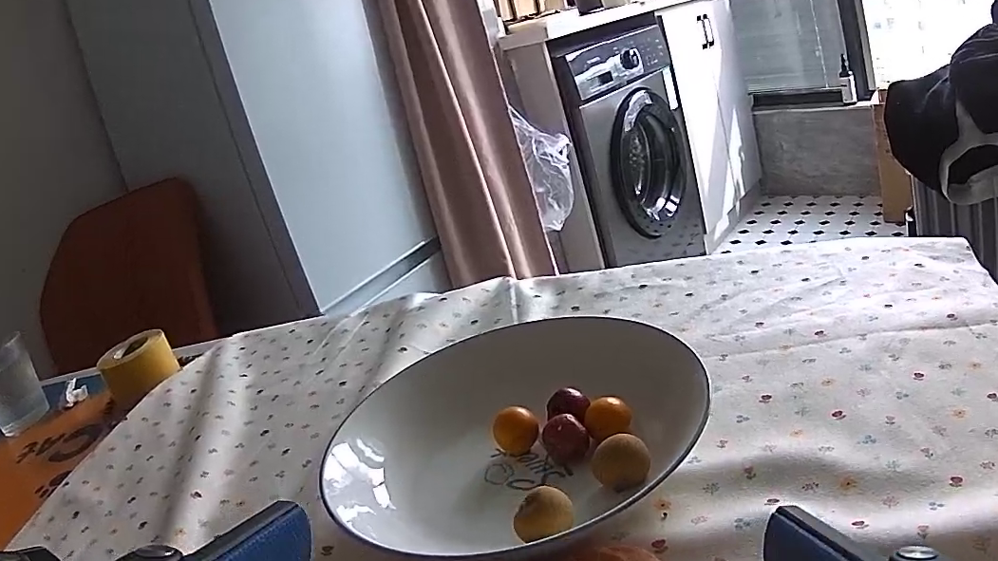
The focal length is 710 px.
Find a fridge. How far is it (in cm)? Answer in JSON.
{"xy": [220, 1], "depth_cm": 95.0}
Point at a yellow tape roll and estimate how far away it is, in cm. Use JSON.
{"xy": [136, 365], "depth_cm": 60.8}
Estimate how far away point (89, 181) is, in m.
1.27
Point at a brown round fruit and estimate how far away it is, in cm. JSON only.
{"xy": [621, 459], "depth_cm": 33.1}
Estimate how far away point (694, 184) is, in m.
2.25
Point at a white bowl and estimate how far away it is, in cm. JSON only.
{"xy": [416, 476], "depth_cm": 38.8}
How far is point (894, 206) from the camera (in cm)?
223.6
